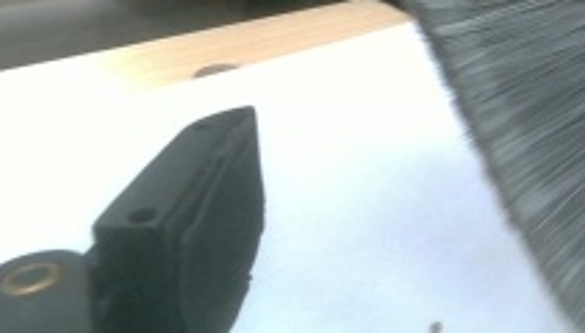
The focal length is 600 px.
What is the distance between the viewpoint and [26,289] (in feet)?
0.22

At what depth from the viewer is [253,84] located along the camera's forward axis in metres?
0.45

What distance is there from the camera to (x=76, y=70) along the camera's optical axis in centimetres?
47.1

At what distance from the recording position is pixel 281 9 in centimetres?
154.9

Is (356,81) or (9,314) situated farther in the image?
(356,81)

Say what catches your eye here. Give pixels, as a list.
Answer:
- bristles (555, 120)

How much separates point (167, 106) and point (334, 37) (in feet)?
0.69

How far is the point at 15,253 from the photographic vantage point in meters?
0.30

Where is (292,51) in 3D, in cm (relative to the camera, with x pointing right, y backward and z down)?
(0.1, -53.3, -10.2)

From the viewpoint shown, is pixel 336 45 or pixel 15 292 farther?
pixel 336 45

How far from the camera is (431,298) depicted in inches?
11.59

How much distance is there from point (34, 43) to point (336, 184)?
143.1cm

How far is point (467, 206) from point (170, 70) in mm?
258

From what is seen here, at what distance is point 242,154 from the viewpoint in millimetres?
88

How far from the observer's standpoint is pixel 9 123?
381 mm

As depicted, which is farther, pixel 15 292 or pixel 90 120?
pixel 90 120

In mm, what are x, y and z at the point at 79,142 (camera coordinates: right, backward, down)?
(-120, -370, -15)

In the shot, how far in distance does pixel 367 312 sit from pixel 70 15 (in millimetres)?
1624
